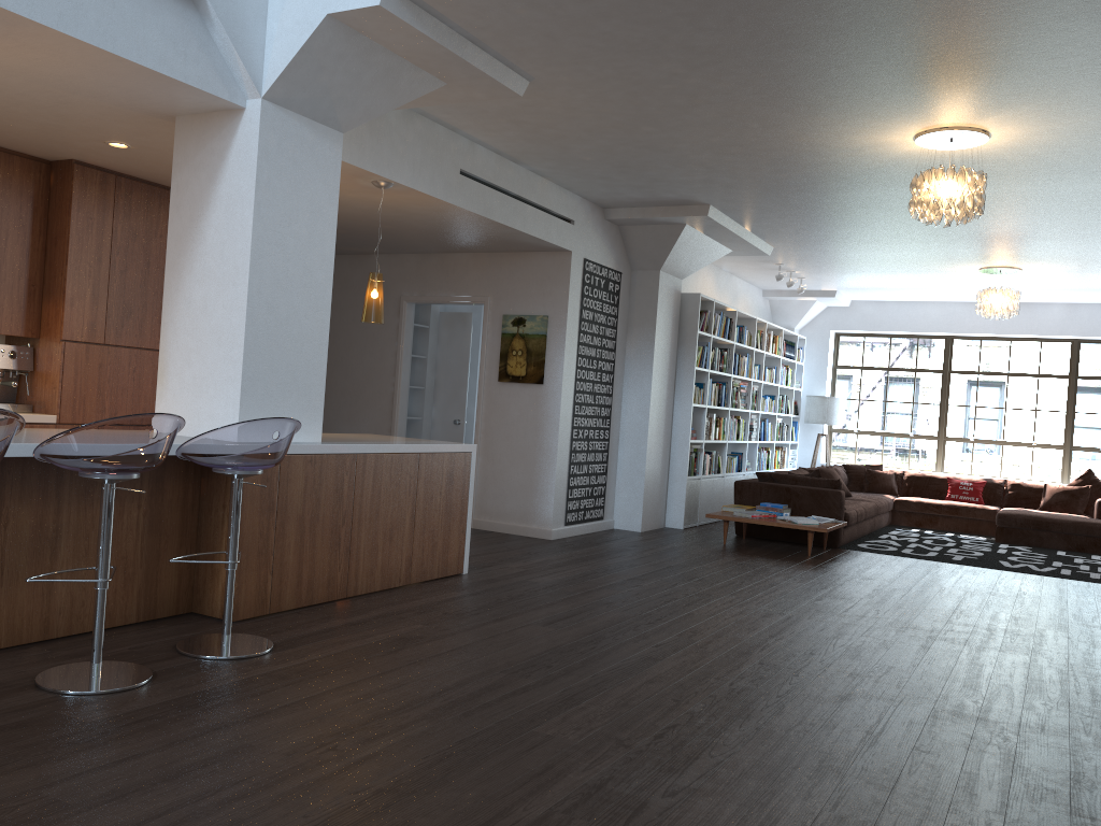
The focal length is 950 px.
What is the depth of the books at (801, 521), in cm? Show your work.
Edges: (777, 518), (819, 522)
Physical size: about 38.4 cm
Size in pixels = sqrt((819 - 777)^2 + (522 - 518)^2) = 42 px
Distance = focal length * physical size / size in pixels = 950 * 38.4 / 42 = 868.6 cm
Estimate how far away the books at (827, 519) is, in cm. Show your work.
Edges: (809, 517), (845, 522)
Physical size: about 33.5 cm
Size in pixels = sqrt((845 - 809)^2 + (522 - 517)^2) = 36 px
Distance = focal length * physical size / size in pixels = 950 * 33.5 / 36 = 884.0 cm
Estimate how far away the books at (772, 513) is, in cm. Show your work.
Edges: (756, 513), (790, 514)
Physical size: about 32.7 cm
Size in pixels = sqrt((790 - 756)^2 + (514 - 513)^2) = 34 px
Distance = focal length * physical size / size in pixels = 950 * 32.7 / 34 = 913.7 cm
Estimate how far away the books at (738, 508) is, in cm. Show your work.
Edges: (721, 507), (755, 509)
Physical size: about 33.5 cm
Size in pixels = sqrt((755 - 721)^2 + (509 - 507)^2) = 34 px
Distance = focal length * physical size / size in pixels = 950 * 33.5 / 34 = 936.0 cm
